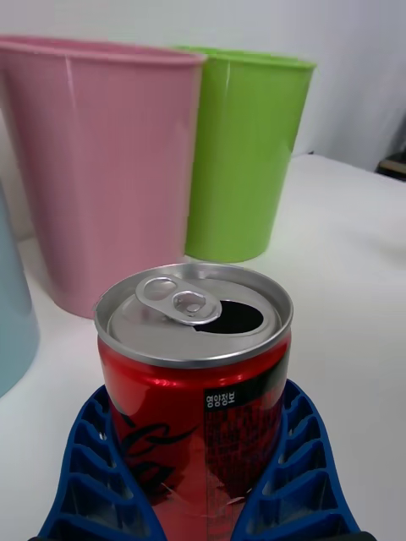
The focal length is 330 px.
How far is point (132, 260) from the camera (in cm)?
30.0
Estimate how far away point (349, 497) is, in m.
0.215
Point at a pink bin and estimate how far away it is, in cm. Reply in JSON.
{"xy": [105, 158], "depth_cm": 23.8}
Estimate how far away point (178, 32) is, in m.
0.442
